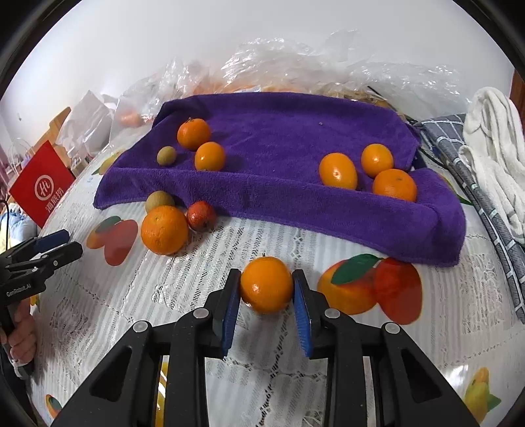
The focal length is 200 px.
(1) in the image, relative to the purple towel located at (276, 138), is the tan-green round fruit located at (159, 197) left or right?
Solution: Left
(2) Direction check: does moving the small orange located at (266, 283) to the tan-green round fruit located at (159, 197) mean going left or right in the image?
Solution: Left
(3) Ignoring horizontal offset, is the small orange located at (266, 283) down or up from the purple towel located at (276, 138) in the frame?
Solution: Down
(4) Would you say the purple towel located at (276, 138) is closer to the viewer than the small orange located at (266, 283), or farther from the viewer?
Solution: Farther
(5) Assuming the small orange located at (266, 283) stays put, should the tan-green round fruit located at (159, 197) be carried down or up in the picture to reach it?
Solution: Down
